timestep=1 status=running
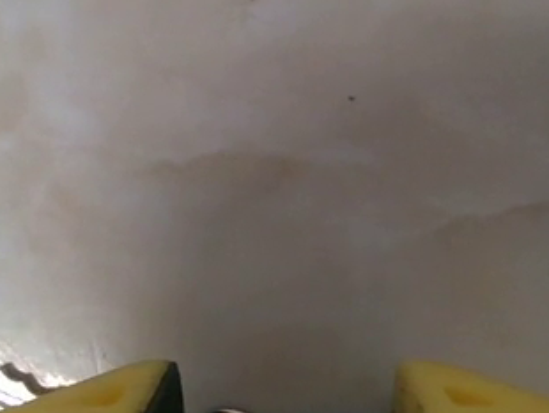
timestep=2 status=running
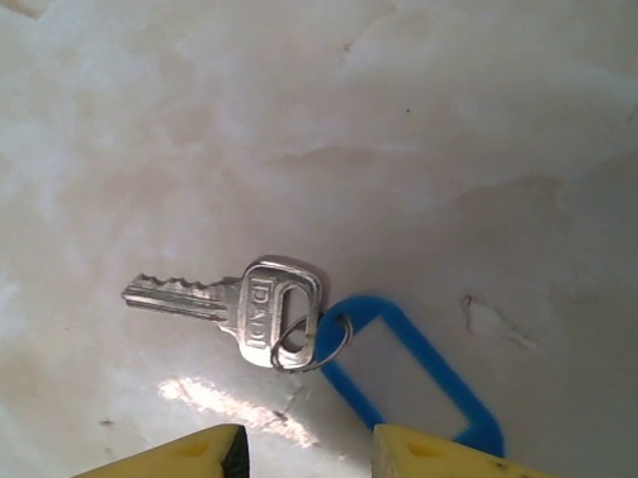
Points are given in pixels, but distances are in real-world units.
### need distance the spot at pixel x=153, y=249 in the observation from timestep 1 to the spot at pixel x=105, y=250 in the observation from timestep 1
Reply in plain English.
Measured in 3D, the distance from the spot at pixel x=153, y=249 in the observation from timestep 1 to the spot at pixel x=105, y=250 in the observation from timestep 1 is 0.7 centimetres.

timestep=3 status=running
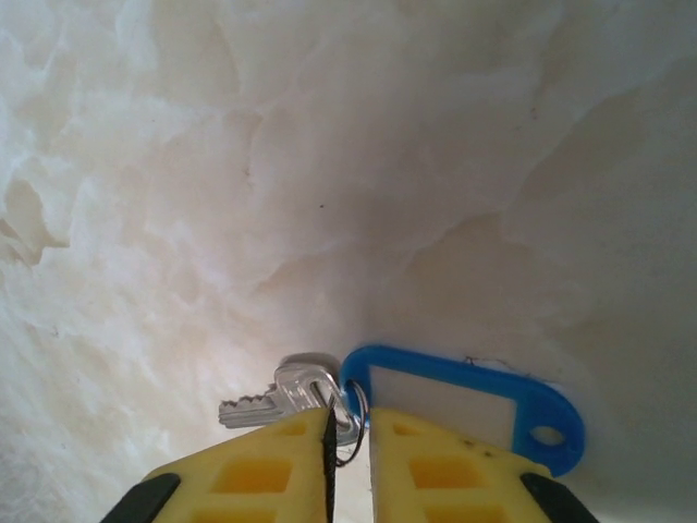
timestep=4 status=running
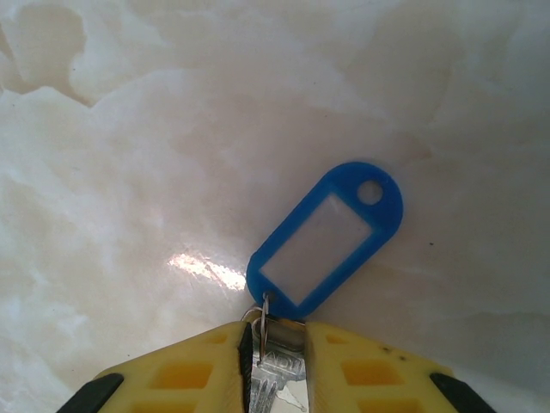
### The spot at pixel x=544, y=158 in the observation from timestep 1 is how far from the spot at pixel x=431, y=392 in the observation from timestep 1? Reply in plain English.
The spot at pixel x=431, y=392 in the observation from timestep 1 and the spot at pixel x=544, y=158 in the observation from timestep 1 are 3.3 centimetres apart.

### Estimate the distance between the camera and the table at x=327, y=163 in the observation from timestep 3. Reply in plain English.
The estimated depth of the table at x=327, y=163 in the observation from timestep 3 from the camera is 8.0 centimetres.

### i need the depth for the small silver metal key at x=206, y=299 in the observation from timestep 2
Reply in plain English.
The depth of the small silver metal key at x=206, y=299 in the observation from timestep 2 is 12.0 centimetres.

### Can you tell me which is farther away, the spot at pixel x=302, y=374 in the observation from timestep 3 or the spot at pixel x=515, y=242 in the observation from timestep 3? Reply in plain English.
Comparing how far the spot at pixel x=302, y=374 in the observation from timestep 3 and the spot at pixel x=515, y=242 in the observation from timestep 3 are from the camera, the farther is the spot at pixel x=302, y=374 in the observation from timestep 3.

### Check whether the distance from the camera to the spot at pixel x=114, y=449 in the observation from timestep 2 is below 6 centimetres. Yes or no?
No

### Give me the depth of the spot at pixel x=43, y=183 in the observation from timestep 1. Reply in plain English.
Along the camera's viewing axis, the spot at pixel x=43, y=183 in the observation from timestep 1 is 9.9 centimetres out.

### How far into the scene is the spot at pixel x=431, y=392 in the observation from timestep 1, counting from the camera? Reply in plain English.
The picture puts the spot at pixel x=431, y=392 in the observation from timestep 1 at a depth of 8.2 centimetres.

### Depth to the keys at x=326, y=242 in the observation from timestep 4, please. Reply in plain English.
The z-distance from the camera to the keys at x=326, y=242 in the observation from timestep 4 is 8.8 centimetres.

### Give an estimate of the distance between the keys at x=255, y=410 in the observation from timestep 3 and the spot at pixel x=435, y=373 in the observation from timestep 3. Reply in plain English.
The keys at x=255, y=410 in the observation from timestep 3 and the spot at pixel x=435, y=373 in the observation from timestep 3 sit about 5.9 centimetres from each other.

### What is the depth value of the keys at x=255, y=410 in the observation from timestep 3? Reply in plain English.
Looking through the camera, the keys at x=255, y=410 in the observation from timestep 3 is about 12.1 centimetres away.

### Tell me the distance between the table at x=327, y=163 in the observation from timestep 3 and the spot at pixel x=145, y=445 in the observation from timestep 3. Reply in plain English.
Going straight from the table at x=327, y=163 in the observation from timestep 3 to the spot at pixel x=145, y=445 in the observation from timestep 3 covers 14.5 centimetres.

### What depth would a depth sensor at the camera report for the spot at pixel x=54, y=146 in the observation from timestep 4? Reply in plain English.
As far as I can tell, the spot at pixel x=54, y=146 in the observation from timestep 4 is 10.6 centimetres from the camera.

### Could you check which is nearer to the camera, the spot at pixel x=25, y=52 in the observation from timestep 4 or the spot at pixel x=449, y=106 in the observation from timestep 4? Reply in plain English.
Of the spot at pixel x=25, y=52 in the observation from timestep 4 and the spot at pixel x=449, y=106 in the observation from timestep 4, the one in front from the camera's view is the spot at pixel x=449, y=106 in the observation from timestep 4.

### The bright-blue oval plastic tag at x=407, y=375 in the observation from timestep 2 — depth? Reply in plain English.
The z-distance from the camera to the bright-blue oval plastic tag at x=407, y=375 in the observation from timestep 2 is 10.7 centimetres.

